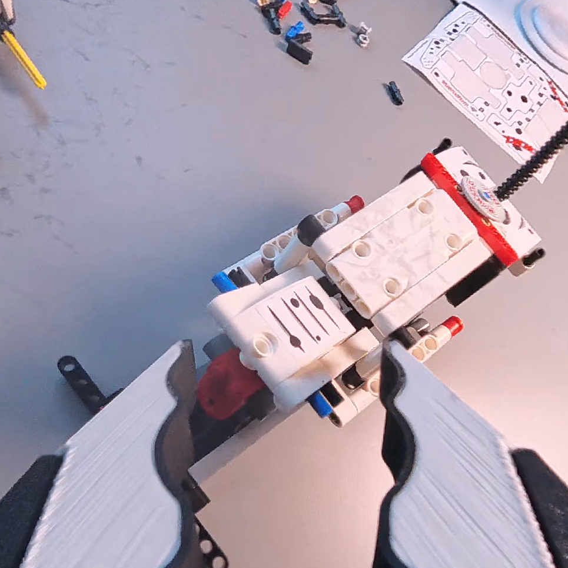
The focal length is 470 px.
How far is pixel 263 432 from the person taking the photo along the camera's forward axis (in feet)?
0.670

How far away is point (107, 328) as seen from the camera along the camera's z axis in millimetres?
208

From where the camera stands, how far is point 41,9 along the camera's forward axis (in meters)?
0.290

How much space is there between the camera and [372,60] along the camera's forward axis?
371 millimetres

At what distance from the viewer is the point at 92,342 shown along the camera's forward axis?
202 mm

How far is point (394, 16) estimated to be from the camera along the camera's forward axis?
407 millimetres

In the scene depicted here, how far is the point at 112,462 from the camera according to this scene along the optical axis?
8.4 cm

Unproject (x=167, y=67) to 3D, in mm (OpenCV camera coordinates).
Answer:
(-64, -111, 300)

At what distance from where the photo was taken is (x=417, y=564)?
0.062m

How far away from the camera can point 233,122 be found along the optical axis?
297 millimetres
